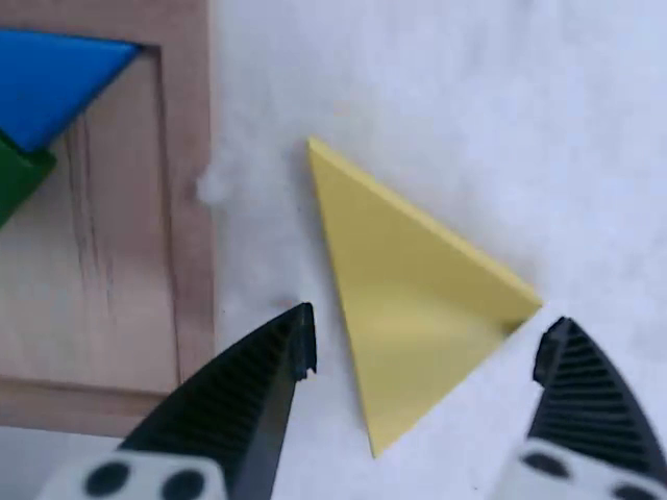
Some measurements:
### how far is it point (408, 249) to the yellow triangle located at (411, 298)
~0.013 meters

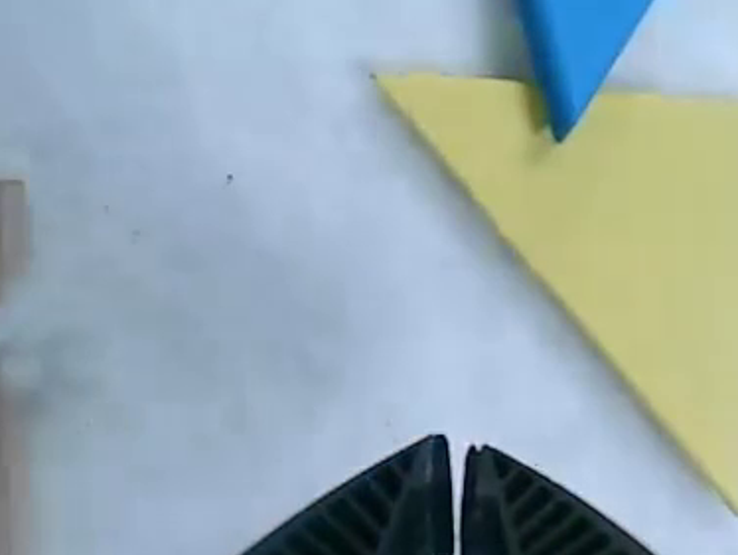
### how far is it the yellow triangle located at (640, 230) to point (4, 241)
~0.109 meters

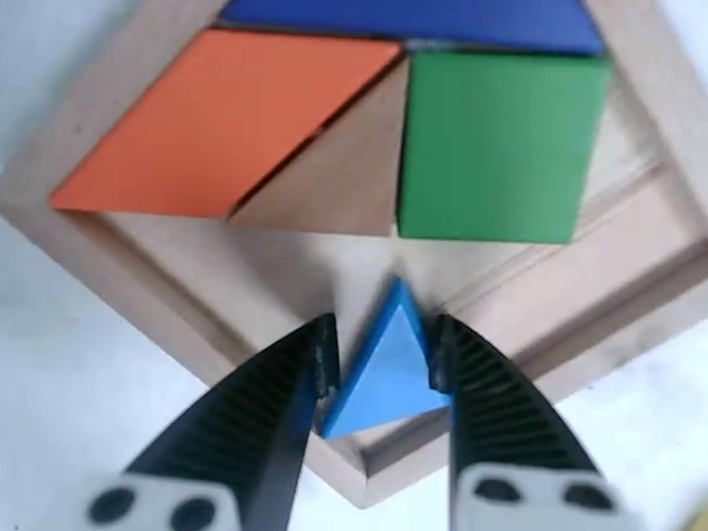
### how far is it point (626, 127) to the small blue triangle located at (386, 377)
~0.071 meters

